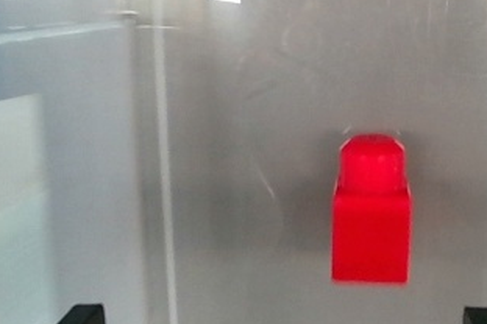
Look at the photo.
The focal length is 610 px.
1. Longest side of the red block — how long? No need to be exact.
0.06 m
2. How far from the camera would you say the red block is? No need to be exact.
0.23 m
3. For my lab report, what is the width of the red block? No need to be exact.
0.03 m
